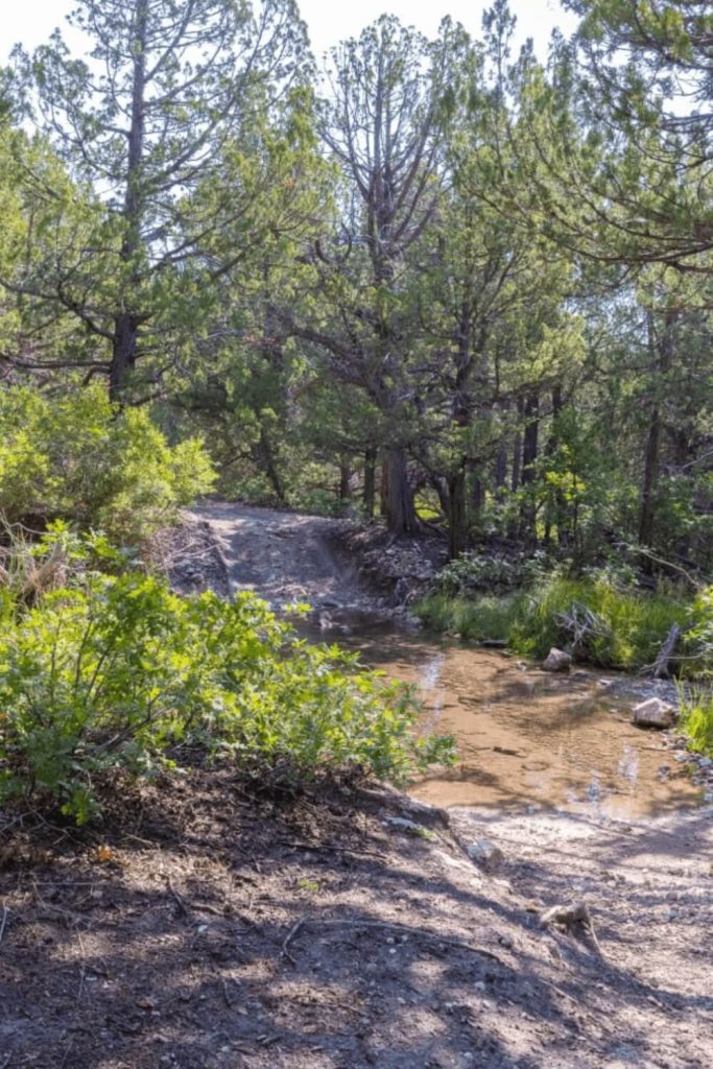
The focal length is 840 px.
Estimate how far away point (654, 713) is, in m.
7.56
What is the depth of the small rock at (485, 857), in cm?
400.8
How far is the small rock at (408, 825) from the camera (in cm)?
353.9
